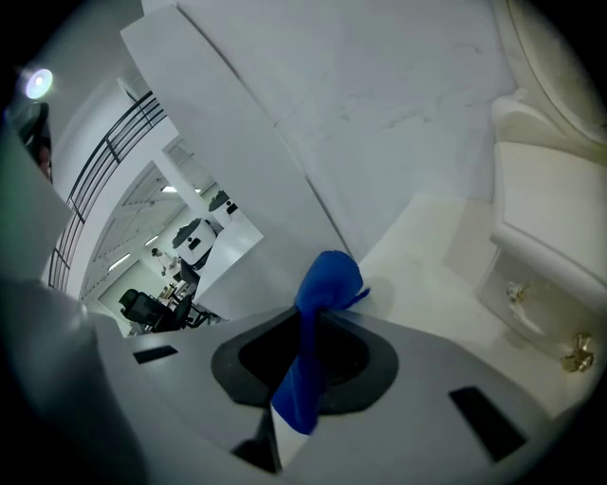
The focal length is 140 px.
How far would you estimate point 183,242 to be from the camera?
4.678ft

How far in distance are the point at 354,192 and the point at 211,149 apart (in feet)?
1.404

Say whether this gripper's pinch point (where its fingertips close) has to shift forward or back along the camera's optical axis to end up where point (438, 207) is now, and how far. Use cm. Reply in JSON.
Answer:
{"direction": "forward", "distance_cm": 5.5}

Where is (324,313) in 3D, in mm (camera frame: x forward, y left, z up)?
(91, -13, -51)

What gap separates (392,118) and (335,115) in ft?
0.380

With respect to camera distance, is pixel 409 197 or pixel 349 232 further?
pixel 349 232

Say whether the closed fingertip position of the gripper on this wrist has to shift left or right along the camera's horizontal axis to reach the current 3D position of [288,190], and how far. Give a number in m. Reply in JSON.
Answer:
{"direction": "left", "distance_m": 0.053}

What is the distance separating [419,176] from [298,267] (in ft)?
1.635

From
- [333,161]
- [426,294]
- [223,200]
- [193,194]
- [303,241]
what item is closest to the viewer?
[426,294]

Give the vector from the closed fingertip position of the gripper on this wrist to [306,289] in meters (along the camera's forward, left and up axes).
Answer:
(0.001, -0.007, 0.014)

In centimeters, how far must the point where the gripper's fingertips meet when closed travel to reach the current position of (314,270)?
3.2

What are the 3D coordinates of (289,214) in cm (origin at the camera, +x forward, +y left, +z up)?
(50.0, 5.9, 8.7)

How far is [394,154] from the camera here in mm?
196

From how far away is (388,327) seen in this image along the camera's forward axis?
6.7 cm

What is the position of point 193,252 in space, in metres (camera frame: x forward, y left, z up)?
(1.511, 1.397, -0.166)

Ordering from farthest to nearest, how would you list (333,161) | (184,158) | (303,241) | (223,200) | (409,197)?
(184,158) > (223,200) > (303,241) > (333,161) > (409,197)

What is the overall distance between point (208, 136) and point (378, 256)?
51.6cm

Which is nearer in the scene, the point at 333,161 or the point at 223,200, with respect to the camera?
the point at 333,161

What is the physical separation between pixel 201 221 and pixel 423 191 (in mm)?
2126

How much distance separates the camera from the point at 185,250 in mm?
1454

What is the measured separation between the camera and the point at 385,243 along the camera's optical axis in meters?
0.178

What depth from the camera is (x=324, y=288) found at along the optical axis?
107mm

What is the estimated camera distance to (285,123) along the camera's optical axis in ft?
1.144

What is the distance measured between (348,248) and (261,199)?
1.454ft

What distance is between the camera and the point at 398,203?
0.261m

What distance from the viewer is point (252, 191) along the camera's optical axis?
42.3cm
